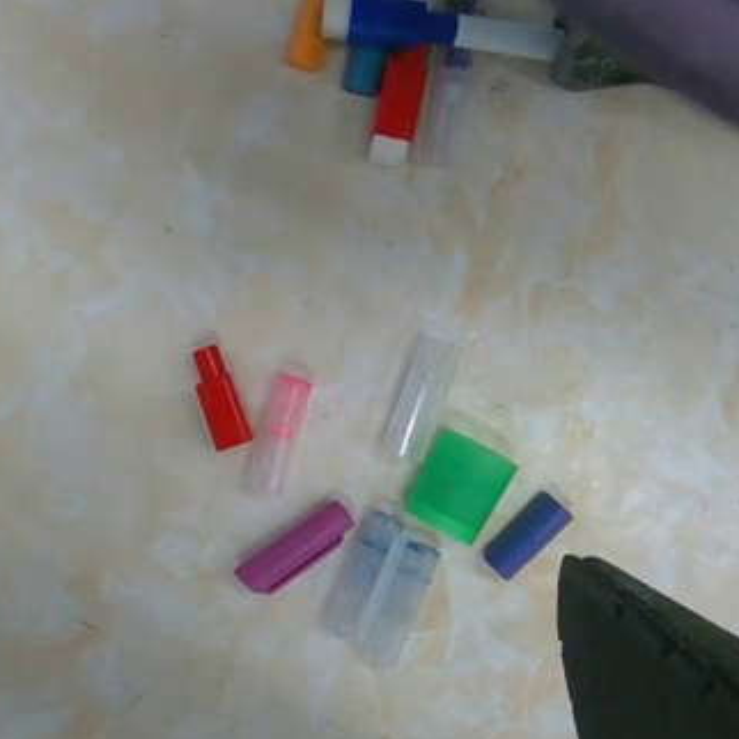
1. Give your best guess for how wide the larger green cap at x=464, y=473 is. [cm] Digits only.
2.8
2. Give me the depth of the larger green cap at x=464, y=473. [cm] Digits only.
31.5
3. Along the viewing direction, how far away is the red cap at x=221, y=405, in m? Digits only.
0.321
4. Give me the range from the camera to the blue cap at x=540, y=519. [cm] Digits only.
31.9
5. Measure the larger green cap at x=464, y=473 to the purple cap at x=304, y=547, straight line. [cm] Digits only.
5.7
